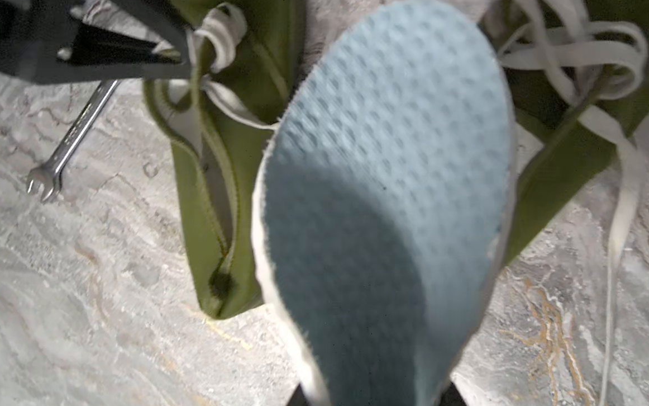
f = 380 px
Can you tell how far the light blue insole @ (381, 152) is from the camera? Tell me briefly.
=> It's about 91 millimeters away.
What's the distance to point (85, 192) from the camera position? Tell me briefly.
=> Roughly 348 millimeters.
Could you estimate how far point (70, 350) is from the camera? Tell me briefly.
=> Somewhere near 356 millimeters.
How distant is the light blue insole @ (381, 152) from point (575, 376)? Tell me briefly.
=> My estimate is 222 millimeters.
How much distance separates the camera from point (431, 67)? Tell me briefly.
=> It's about 86 millimeters away.
Point (187, 377) is how far from point (431, 67)? Tell me briefly.
=> Roughly 305 millimeters in a straight line.
How far off is point (13, 250) from whoever took this picture? Tell me briefly.
=> Close to 376 millimeters.
